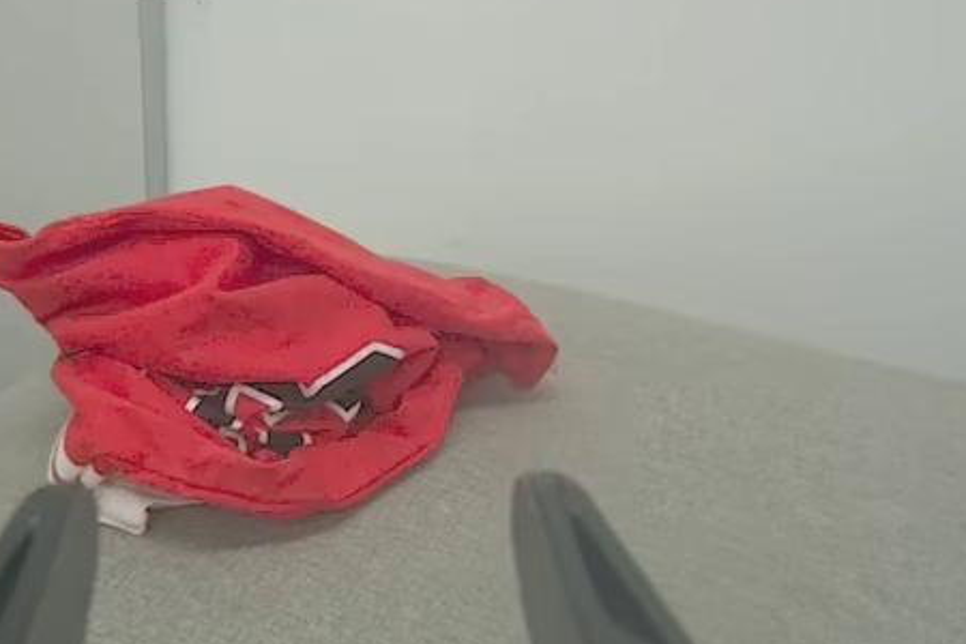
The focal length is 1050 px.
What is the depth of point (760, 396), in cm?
44.2
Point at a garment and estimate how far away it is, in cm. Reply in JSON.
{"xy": [254, 350], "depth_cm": 33.9}
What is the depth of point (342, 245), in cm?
37.4
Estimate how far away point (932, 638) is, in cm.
30.4
